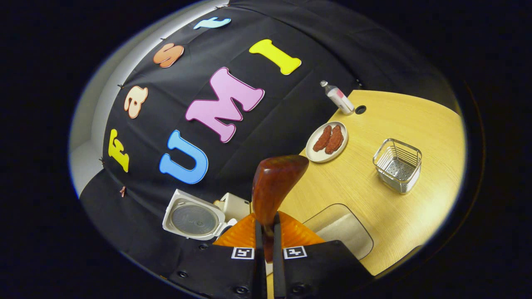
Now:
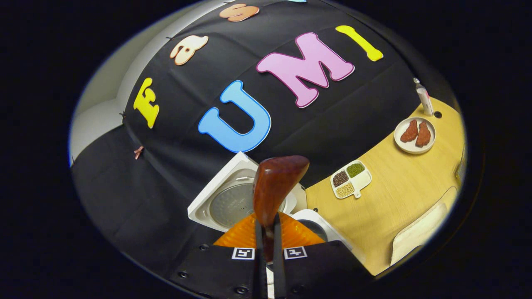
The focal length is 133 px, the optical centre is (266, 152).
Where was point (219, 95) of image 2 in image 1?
[166, 143]
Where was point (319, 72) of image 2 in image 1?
[232, 107]
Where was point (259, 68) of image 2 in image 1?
[187, 117]
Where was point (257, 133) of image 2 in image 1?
[200, 168]
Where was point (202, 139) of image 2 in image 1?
[165, 177]
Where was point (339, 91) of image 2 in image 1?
[255, 117]
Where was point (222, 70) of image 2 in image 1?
[164, 123]
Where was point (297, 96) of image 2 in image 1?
[219, 134]
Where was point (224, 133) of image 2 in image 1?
[178, 171]
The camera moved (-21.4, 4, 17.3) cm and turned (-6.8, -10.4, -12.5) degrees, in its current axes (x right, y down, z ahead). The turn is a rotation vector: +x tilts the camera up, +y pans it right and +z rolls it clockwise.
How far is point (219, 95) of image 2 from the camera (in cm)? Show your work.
Match in image 1: (166, 143)
Lens distortion: too large to triangulate
Depth by eye ≈ 52.1 cm
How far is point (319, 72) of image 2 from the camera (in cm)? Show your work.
Match in image 1: (232, 107)
Lens distortion: too large to triangulate
Depth by eye ≈ 42.3 cm
